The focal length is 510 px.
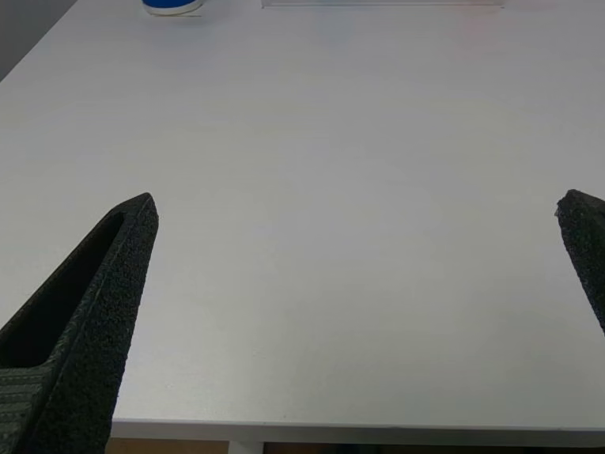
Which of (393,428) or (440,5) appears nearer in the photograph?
(393,428)

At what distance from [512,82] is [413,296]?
225mm

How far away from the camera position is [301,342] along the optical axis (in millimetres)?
235

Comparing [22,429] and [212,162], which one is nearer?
[22,429]

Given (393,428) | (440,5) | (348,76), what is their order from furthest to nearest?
(440,5), (348,76), (393,428)

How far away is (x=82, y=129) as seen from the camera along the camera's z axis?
0.366m

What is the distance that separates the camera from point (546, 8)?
0.476 meters

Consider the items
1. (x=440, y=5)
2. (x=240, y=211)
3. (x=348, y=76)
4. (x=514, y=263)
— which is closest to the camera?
(x=514, y=263)

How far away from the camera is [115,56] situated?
1.456 feet

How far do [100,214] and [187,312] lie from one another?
9.5 cm

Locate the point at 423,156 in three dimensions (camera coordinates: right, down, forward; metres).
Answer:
(0.078, -0.046, 0.324)

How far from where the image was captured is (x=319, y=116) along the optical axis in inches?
14.30

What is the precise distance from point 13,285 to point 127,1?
0.375 metres

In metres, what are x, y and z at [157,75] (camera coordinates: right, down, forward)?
(-0.117, -0.123, 0.418)

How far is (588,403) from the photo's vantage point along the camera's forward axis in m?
0.205

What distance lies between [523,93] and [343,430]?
0.287 m

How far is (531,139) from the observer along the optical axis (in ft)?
1.090

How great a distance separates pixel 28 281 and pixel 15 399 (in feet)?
0.731

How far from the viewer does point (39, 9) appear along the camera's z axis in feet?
2.534

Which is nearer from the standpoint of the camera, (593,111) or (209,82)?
(593,111)

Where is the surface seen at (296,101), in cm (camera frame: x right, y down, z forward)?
(-0.4, -9.3, 37.8)

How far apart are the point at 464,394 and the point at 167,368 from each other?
130mm

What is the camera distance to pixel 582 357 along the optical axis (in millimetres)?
220
